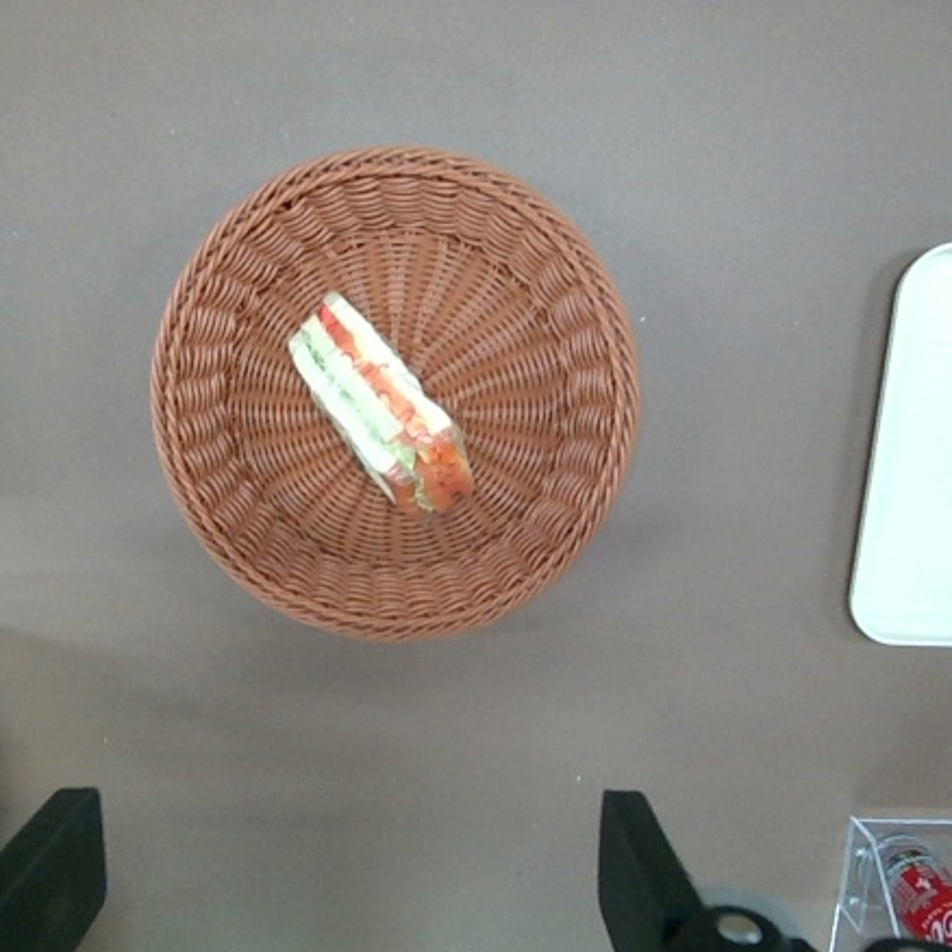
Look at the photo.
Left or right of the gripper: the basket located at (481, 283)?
Hmm, right.
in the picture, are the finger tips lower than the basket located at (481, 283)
Yes.
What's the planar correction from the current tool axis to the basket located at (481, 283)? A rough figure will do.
Go 0.05 metres to the right and 0.15 metres up.
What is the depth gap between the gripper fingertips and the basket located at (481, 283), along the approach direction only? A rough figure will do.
Roughly 0.40 metres ahead of the tips.
